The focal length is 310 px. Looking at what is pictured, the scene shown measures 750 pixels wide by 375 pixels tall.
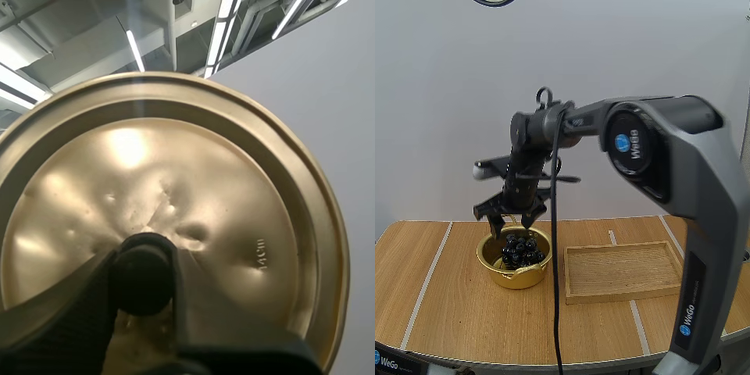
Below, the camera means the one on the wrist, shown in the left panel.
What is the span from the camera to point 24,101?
1243mm

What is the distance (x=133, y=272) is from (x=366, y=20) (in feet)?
1.264

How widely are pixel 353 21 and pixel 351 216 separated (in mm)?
219

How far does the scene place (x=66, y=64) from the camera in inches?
51.78

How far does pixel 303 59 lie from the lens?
34.2 cm

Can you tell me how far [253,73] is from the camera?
34.1cm

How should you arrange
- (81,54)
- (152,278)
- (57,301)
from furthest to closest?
(81,54)
(152,278)
(57,301)

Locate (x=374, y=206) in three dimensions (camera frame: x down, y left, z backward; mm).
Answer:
(21, -209, -346)

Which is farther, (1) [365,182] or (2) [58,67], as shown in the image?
(2) [58,67]

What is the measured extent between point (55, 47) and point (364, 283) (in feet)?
4.350

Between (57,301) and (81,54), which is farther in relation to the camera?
(81,54)

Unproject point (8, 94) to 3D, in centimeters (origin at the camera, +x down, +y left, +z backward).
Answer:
(-36.7, 70.3, -115.4)

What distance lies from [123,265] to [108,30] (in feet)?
4.539

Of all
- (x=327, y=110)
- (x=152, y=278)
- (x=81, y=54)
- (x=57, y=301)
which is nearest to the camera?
(x=57, y=301)

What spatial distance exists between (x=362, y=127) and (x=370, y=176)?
5.6 cm

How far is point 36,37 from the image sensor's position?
1.125 metres

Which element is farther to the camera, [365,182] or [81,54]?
[81,54]

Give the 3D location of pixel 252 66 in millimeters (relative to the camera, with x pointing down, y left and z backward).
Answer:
(-136, -72, -340)

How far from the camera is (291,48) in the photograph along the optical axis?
34.1 cm

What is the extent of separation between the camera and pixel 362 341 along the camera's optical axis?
359 millimetres

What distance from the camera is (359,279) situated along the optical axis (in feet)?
1.152

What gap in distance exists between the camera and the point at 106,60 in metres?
1.418

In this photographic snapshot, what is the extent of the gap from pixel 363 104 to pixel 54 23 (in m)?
1.151
